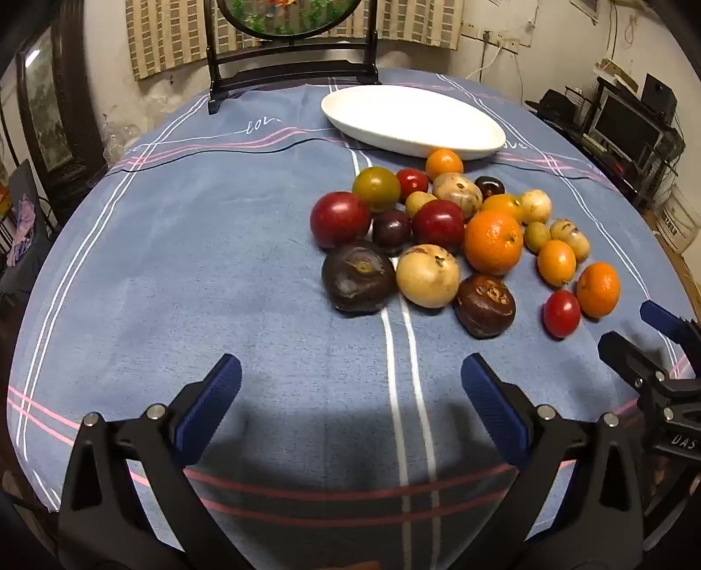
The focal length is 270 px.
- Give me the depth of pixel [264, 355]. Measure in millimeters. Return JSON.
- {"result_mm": 140}
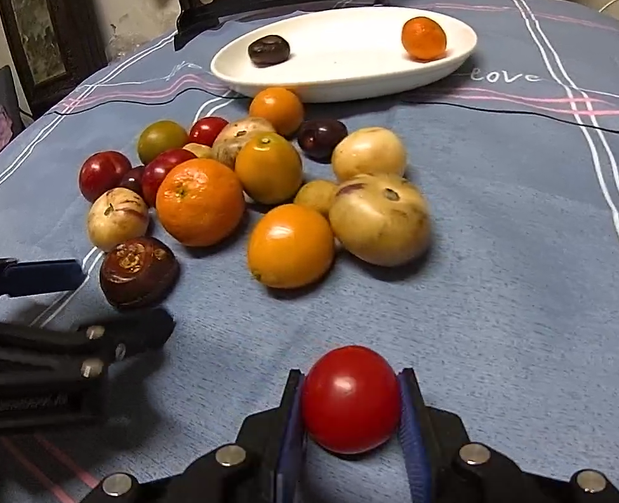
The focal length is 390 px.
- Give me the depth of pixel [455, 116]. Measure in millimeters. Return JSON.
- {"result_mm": 254}
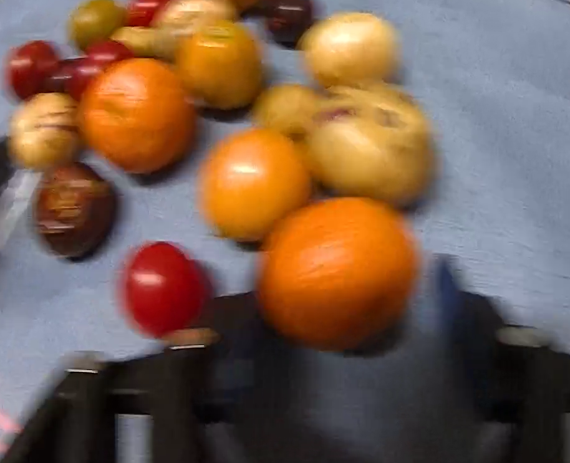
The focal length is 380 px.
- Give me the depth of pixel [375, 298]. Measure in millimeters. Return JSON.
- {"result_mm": 92}
